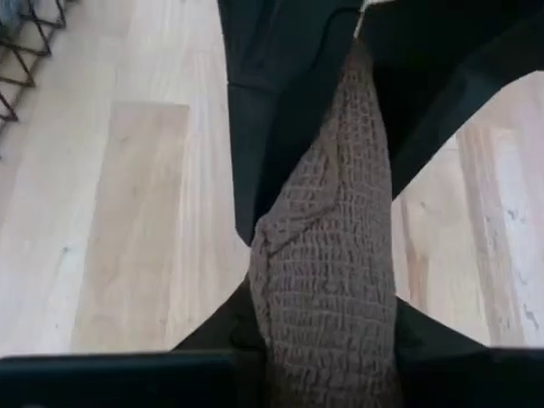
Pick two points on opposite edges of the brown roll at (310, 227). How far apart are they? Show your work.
True span ≈ 2.7 cm
Endpoints: (255, 230), (390, 224)
Apparent span = √((390 - 255)² + (230 - 224)²) = 135 px
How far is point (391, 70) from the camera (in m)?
0.091
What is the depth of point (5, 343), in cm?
17.7
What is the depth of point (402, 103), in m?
0.088
